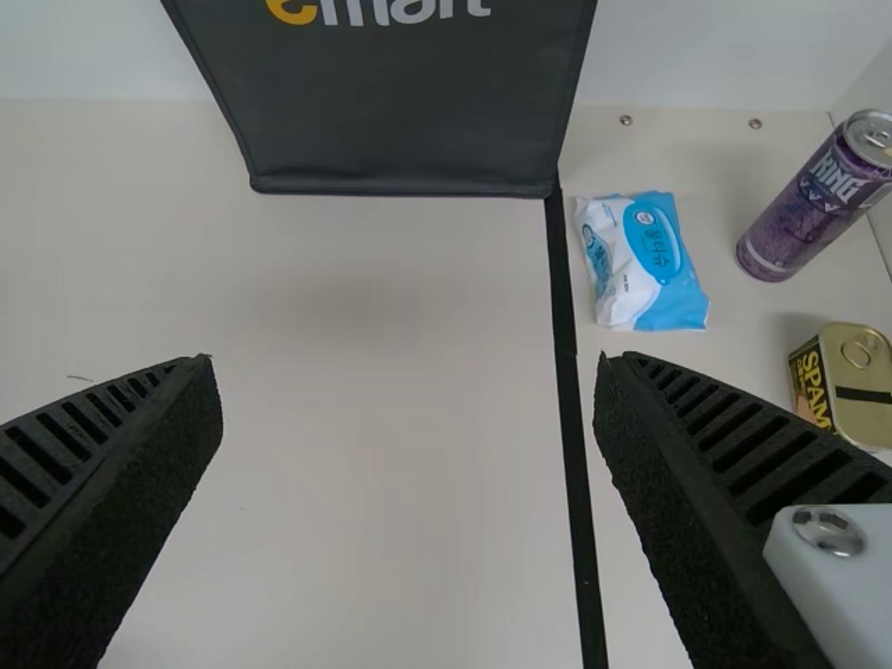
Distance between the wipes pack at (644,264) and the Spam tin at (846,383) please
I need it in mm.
Around 176 mm, point to point.
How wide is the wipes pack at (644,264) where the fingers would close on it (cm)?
Just about 8.1 cm.
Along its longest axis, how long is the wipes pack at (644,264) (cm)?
Roughly 12.1 cm.
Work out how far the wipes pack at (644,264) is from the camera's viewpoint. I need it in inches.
Close to 17.4 in.
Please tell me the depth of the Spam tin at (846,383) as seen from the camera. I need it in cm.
Looks like 41.4 cm.
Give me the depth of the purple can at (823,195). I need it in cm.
The purple can at (823,195) sits about 40.5 cm away.
